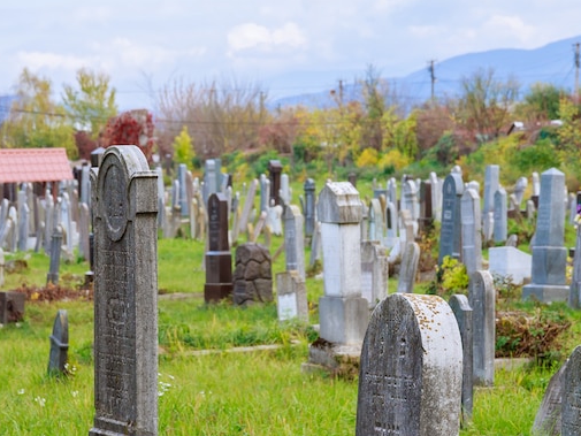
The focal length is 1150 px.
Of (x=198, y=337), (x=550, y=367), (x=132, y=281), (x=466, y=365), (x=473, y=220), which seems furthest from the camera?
(x=473, y=220)

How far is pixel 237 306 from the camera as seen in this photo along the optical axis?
52.1ft

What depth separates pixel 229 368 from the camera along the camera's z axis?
10476 millimetres

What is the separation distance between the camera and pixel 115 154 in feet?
21.6

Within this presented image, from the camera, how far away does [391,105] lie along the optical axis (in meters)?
60.9

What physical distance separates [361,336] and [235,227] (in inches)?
631

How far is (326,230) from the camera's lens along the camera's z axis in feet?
36.0

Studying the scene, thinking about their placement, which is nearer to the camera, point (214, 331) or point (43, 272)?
point (214, 331)

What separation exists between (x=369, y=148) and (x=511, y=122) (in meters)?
6.61

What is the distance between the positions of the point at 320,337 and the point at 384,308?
20.1ft

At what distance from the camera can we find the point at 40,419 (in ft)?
25.7

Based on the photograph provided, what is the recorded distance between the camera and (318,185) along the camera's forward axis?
45.9 m

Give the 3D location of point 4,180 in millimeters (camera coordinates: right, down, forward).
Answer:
(-8537, -1132, 34478)

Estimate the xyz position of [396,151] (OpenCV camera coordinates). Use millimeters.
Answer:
(4634, -2922, 50306)

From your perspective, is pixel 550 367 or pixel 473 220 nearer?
pixel 550 367

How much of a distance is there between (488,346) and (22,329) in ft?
22.1

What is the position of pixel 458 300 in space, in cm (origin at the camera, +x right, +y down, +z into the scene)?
(122, 60, 837)

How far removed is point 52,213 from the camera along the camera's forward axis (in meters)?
26.3

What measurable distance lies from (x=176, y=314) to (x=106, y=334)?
8231mm

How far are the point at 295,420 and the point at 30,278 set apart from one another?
1336 centimetres

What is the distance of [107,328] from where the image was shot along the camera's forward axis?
264 inches

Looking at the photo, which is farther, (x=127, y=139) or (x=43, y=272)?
(x=127, y=139)

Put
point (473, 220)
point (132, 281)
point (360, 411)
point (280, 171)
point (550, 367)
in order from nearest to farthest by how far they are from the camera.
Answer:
1. point (360, 411)
2. point (132, 281)
3. point (550, 367)
4. point (473, 220)
5. point (280, 171)
